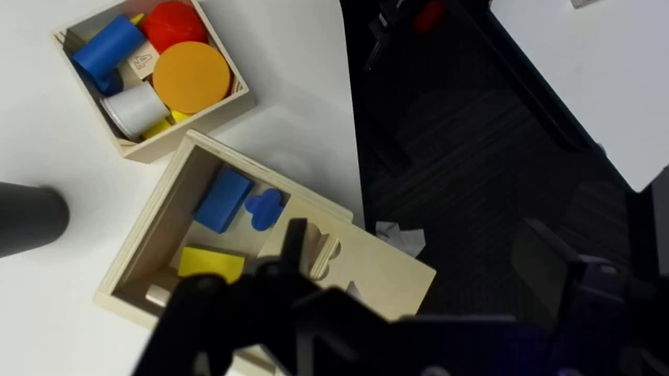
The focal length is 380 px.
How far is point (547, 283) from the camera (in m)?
0.134
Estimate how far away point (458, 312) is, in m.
1.196
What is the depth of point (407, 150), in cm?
118.6
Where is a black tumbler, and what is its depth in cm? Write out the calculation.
Position in the image: (33, 207)
Endpoints: (34, 187), (34, 247)
Apparent size = 247 - 187 = 60 px
Actual size: about 5.5 cm
Distance from the camera = focal length * actual size / apparent size = 380 * 5.5 / 60 = 34.8 cm
